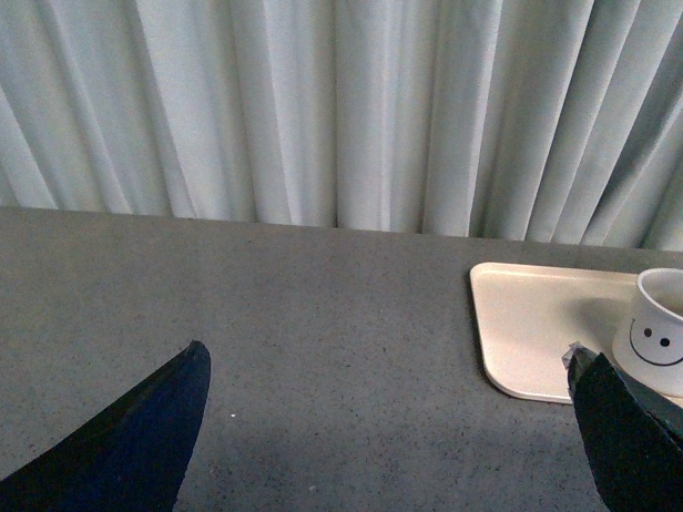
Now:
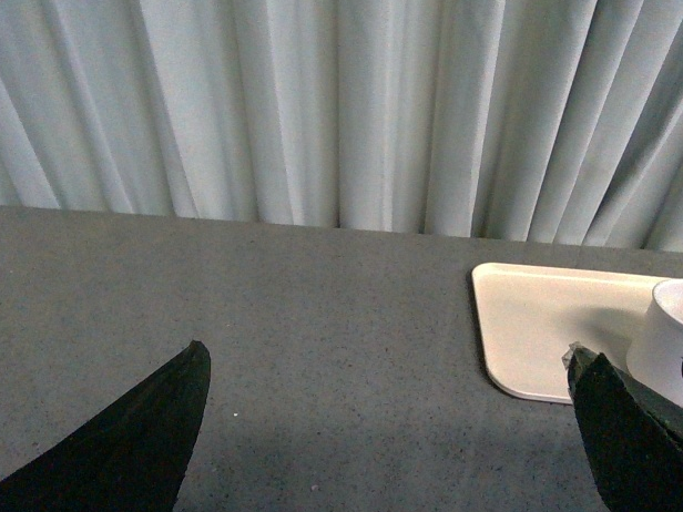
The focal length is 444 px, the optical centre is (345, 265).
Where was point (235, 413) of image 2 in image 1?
[233, 414]
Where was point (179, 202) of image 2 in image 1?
[176, 202]
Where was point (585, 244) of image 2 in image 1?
[584, 243]
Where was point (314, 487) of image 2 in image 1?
[312, 488]
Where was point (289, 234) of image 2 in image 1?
[288, 234]
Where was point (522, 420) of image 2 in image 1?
[521, 420]
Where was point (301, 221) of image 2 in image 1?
[299, 221]
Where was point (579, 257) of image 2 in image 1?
[577, 256]
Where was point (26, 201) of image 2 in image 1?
[23, 202]
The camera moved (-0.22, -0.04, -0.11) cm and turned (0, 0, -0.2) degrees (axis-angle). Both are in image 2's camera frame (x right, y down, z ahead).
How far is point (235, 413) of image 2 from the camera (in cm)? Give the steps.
In image 1: (233, 414)
Lens distortion: small
Corrected for the turn = (233, 414) rotated by (0, 0, 0.2) degrees = (232, 414)
Disparity in x = 232 - 235 = -3 px, too small to triangulate
Estimated depth ≈ 38.0 cm
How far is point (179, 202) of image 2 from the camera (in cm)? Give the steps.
In image 1: (176, 202)
Lens distortion: small
Corrected for the turn = (176, 202) rotated by (0, 0, 0.2) degrees = (176, 201)
Disparity in x = 176 - 179 = -3 px, too small to triangulate
Estimated depth ≈ 70.4 cm
